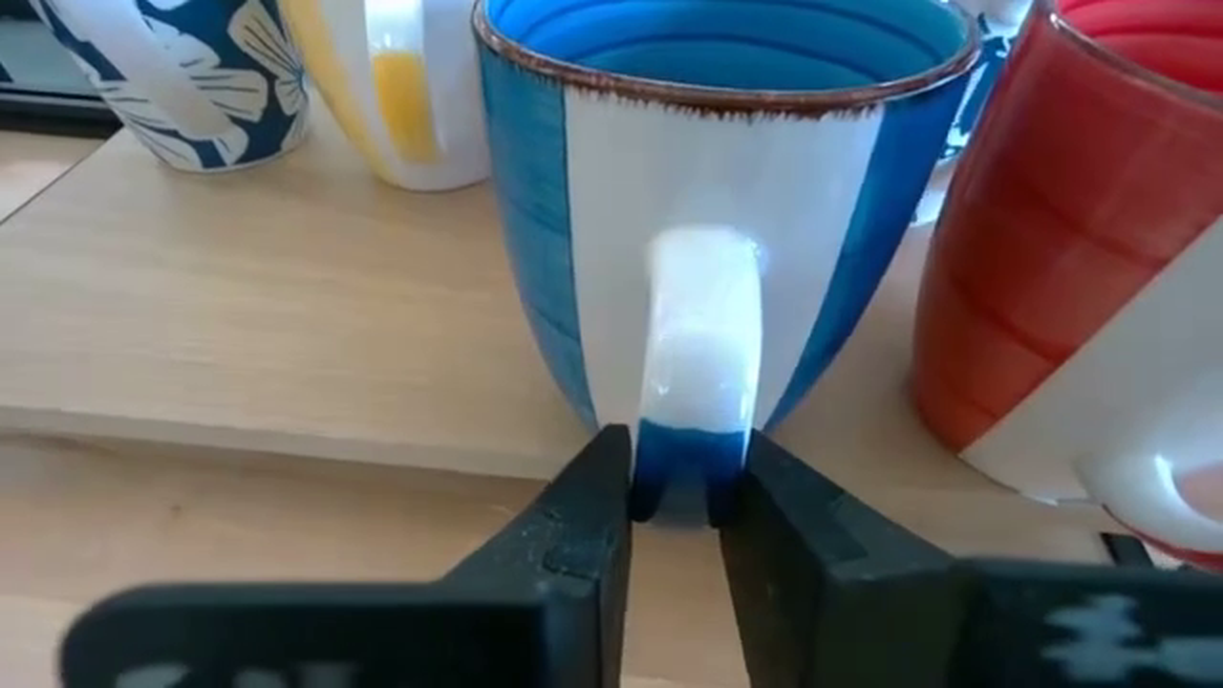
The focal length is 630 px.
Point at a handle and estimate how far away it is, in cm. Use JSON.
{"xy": [708, 331], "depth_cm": 8.4}
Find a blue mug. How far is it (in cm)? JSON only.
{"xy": [719, 127], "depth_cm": 8.3}
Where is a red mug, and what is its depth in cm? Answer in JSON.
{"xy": [1067, 341], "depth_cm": 11.9}
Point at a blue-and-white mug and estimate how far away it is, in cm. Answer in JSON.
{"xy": [188, 64], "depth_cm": 21.2}
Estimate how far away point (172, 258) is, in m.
0.217
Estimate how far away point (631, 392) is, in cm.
12.0
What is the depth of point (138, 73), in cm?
20.8
